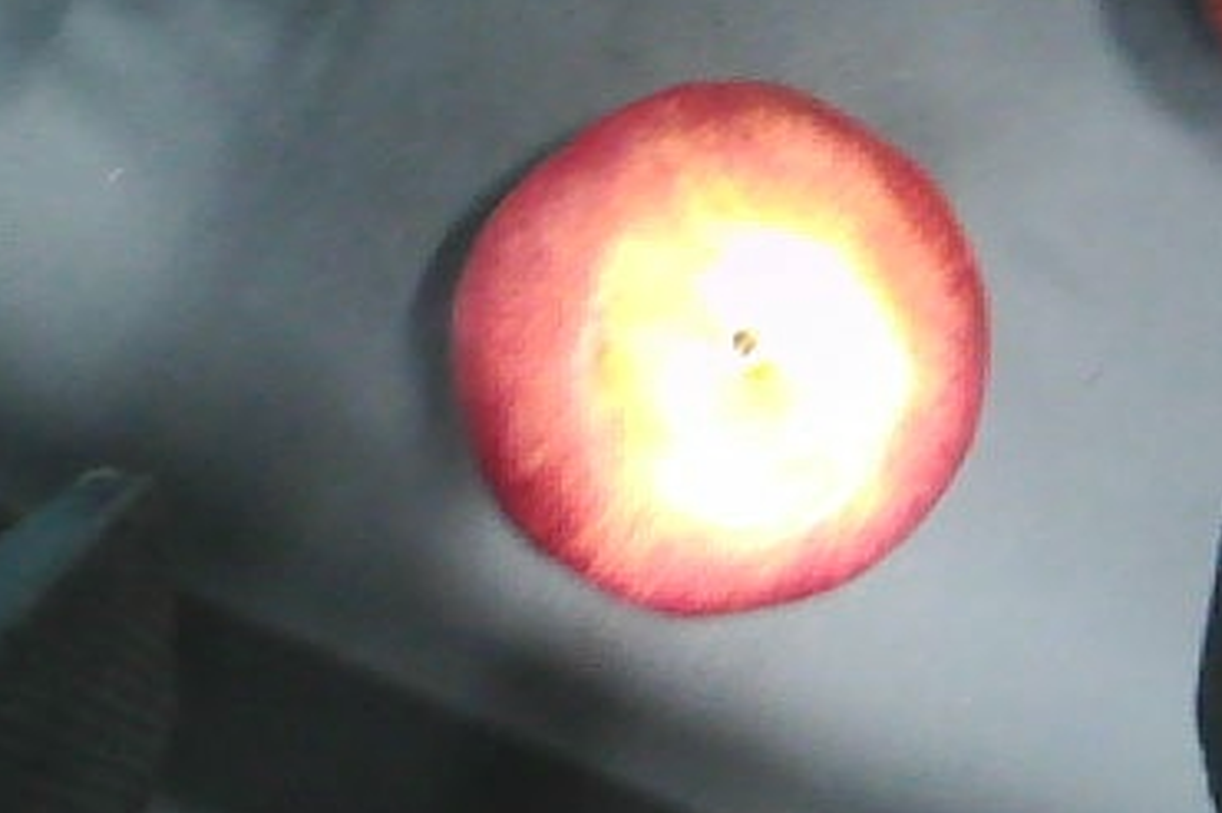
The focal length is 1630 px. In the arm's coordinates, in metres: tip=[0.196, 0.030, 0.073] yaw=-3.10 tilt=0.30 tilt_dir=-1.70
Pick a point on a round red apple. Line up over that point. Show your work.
Round red apple: pixel (718, 332)
Spot straight below the gripper: (653, 349)
Gap right in the picture ≈ 0.009 m
Gap up in the picture ≈ 0.002 m
Picture right, in the arm's axes = (cos(yaw), sin(yaw)) = (cos(-3.10), sin(-3.10)) = (-0.999, -0.042)
Picture up, in the arm's axes = (-sin(yaw), cos(yaw)) = (0.042, -0.999)
Move = gap right × picture right + gap up × picture up = 0.009 × (-0.999, -0.042) + 0.002 × (0.042, -0.999) = (-0.009, -0.002) m
New position = tip + move = (0.196, 0.030) + (-0.009, -0.002) = (0.187, 0.028) m
Length of the move = √((-0.009)² + (-0.002)²) = 0.009 m
Lined up before moving (within 0.02 m)? 0.009 < 0.02, so yes
